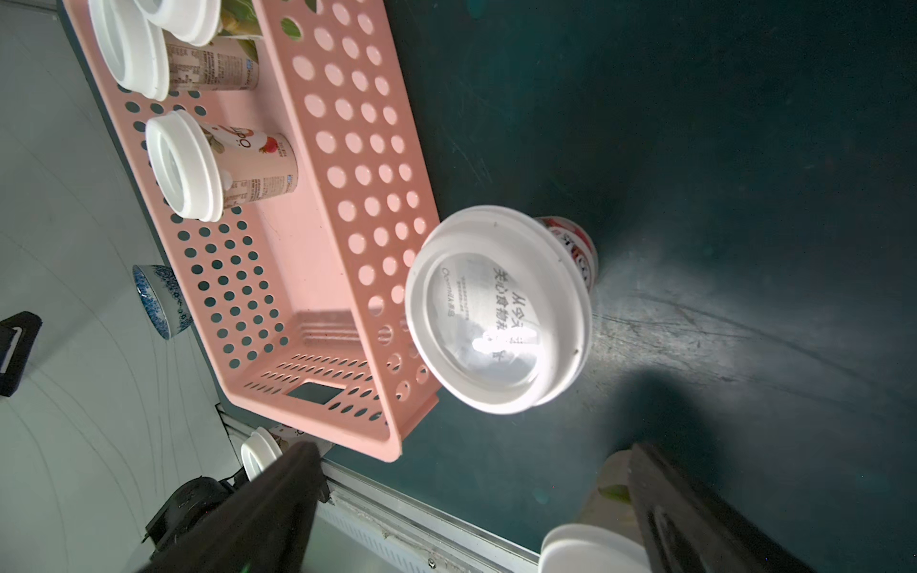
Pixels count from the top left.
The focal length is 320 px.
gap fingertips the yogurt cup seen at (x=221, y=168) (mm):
255
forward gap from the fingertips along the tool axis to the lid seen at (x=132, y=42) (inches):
7.3
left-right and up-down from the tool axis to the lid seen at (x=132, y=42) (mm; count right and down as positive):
[-220, -123]
